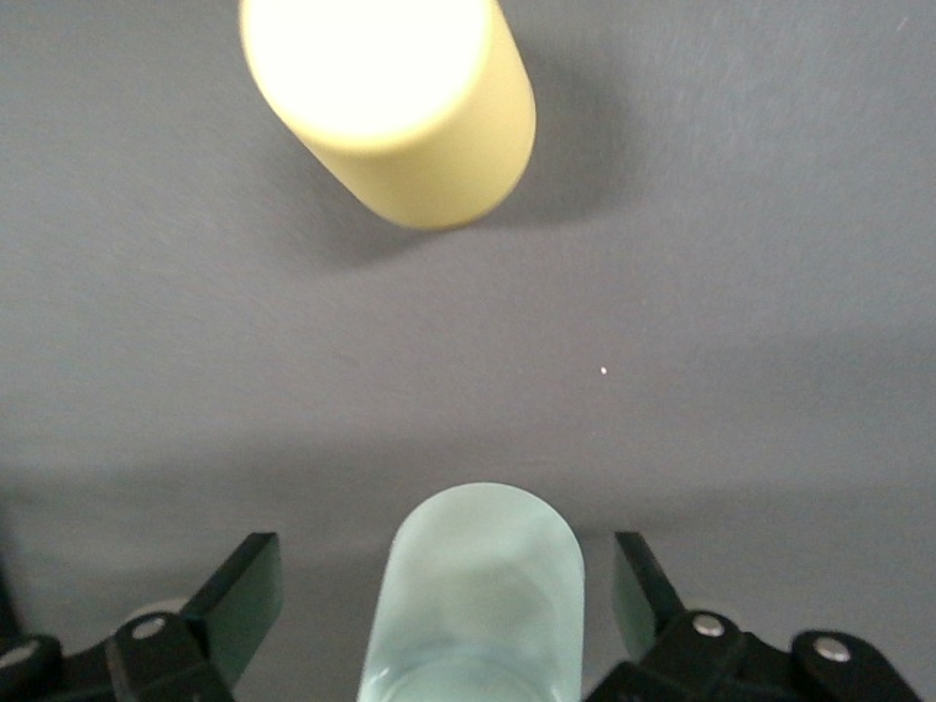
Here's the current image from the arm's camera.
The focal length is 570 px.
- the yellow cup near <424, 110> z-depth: 129 mm
